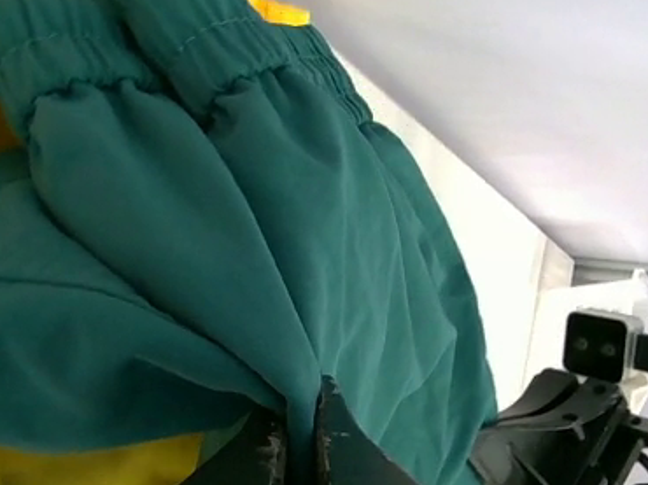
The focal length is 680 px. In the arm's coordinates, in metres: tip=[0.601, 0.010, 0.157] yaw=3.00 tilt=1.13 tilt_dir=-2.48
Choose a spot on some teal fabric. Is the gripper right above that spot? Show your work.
Teal fabric: pixel (207, 238)
Going straight down, the gripper lands at: (21, 311)
Offset right in the image ≈ -0.021 m (measured parallel to the ground, though from here the point appears right of the landing spot)
Offset up in the image ≈ 0.030 m
Image right, in the arm's axes = (cos(yaw), sin(yaw)) = (cos(3.00), sin(3.00)) = (-0.990, 0.141)
Image up, in the arm's axes = (-sin(yaw), cos(yaw)) = (-0.141, -0.990)
Move = offset right × image right + offset up × image up = -0.021 × (-0.990, 0.141) + 0.030 × (-0.141, -0.990) = (0.017, -0.033) m
Goal = tip + move = (0.601, 0.010) + (0.017, -0.033) = (0.618, -0.023) m
Length of the move = √(0.017² + (-0.033)²) = 0.037 m
Lined up (within 0.02 m)? 0.037 ≥ 0.02, so no
